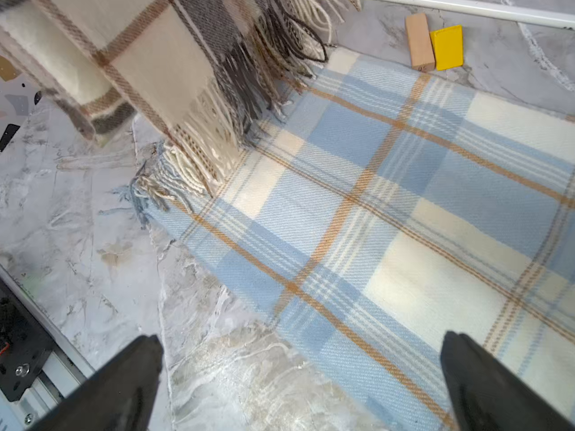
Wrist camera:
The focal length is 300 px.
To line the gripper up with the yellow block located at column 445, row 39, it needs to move 15.8cm to the right.
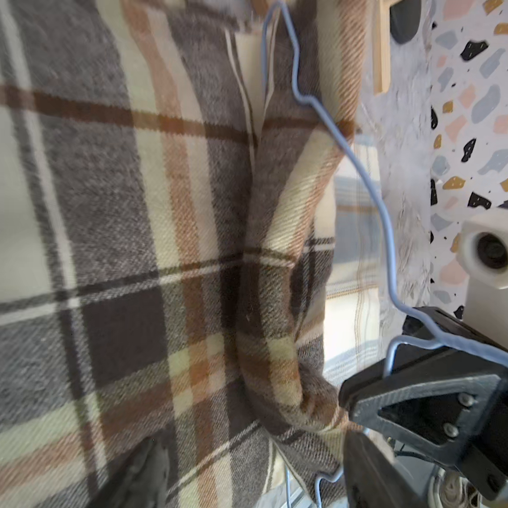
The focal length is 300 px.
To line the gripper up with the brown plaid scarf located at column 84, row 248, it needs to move 8.3cm to the left.
